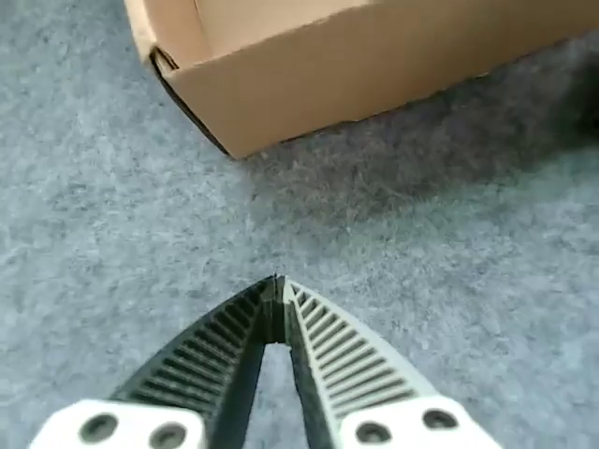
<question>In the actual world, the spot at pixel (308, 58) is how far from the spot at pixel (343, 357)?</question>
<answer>approx. 3.0 in</answer>
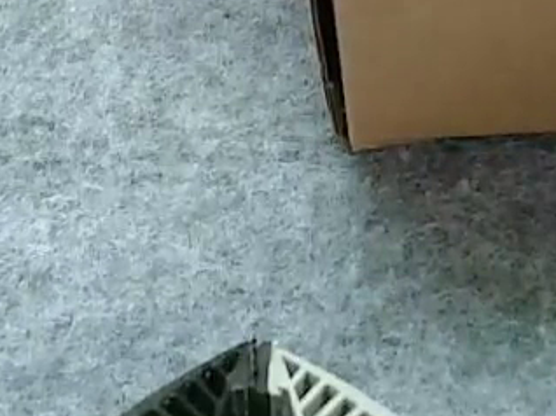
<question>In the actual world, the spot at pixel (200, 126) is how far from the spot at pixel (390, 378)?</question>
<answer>approx. 2.6 in</answer>
